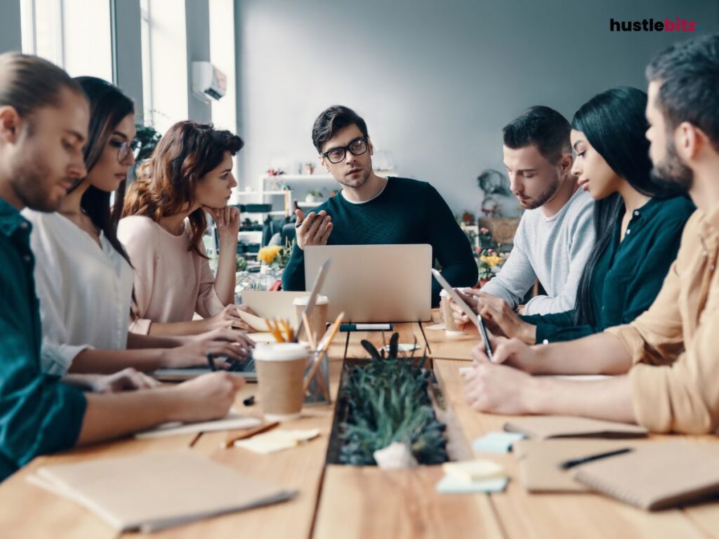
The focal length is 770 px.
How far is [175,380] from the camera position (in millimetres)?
1537

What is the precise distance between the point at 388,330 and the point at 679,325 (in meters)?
0.89

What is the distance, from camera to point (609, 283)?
1932 millimetres

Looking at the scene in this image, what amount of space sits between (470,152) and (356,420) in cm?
930

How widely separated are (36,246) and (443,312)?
109cm

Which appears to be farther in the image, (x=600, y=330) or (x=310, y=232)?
(x=310, y=232)

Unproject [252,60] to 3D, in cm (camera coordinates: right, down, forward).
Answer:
(-141, -276, 1015)

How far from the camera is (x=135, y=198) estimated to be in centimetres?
250

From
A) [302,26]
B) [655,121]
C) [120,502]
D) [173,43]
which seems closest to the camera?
[120,502]

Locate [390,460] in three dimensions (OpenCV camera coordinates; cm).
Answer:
(4, 26, 104)

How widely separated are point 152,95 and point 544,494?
7.00 m

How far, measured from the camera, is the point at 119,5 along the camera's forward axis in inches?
201

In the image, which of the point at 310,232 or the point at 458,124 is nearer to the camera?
the point at 310,232

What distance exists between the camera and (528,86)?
33.7ft

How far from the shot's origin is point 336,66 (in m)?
10.2

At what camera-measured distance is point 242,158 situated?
33.4 feet

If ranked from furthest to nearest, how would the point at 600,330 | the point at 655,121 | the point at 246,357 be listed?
1. the point at 600,330
2. the point at 246,357
3. the point at 655,121

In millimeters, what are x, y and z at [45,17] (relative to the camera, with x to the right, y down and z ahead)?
(-1920, -1546, 4715)

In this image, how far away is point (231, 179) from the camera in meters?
2.67

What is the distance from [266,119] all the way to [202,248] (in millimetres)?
7751

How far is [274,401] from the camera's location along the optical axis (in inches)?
49.9

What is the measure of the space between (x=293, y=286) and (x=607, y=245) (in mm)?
1155

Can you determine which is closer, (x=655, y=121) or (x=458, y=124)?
(x=655, y=121)
